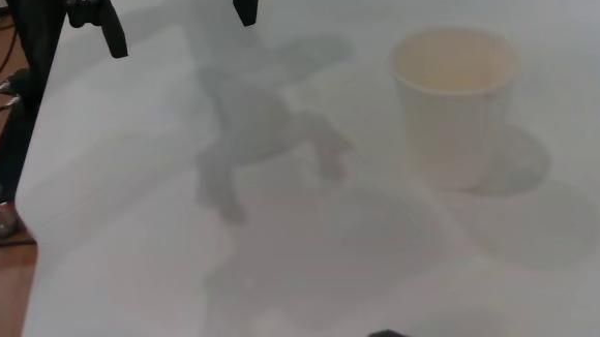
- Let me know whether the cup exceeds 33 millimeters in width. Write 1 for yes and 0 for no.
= 1
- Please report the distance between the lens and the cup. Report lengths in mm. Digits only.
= 407
